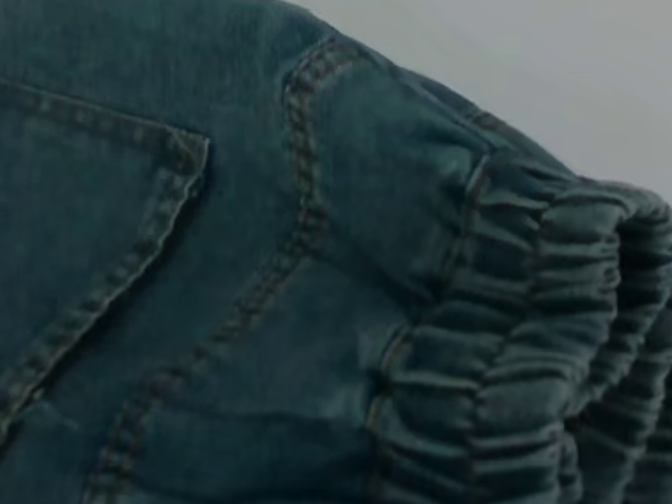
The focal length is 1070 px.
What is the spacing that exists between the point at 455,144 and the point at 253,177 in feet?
0.200

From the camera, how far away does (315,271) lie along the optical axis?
0.951 ft

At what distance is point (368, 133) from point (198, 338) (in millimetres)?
72

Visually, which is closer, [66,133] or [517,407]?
[517,407]

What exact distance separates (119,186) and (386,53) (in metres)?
0.102

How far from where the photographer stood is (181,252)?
0.304 meters

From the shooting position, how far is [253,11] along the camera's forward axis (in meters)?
0.299

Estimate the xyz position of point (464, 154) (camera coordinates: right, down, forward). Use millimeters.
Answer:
(33, -25, 271)

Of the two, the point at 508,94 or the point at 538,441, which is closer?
the point at 538,441

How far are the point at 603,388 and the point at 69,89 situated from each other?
181 mm

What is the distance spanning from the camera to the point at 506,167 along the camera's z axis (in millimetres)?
264

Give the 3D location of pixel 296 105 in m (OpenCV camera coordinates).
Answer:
(-0.011, -0.040, 0.291)

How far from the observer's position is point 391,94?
28.3 centimetres

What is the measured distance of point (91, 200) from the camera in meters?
0.315

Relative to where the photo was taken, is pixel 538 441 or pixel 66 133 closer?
pixel 538 441

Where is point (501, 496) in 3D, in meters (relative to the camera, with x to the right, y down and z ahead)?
(0.036, 0.053, 0.233)

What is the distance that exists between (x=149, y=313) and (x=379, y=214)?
71 mm

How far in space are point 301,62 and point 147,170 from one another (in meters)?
0.058

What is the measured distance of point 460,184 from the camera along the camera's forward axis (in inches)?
10.60

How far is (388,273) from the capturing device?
28.1 cm

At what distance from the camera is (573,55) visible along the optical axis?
13.17 inches
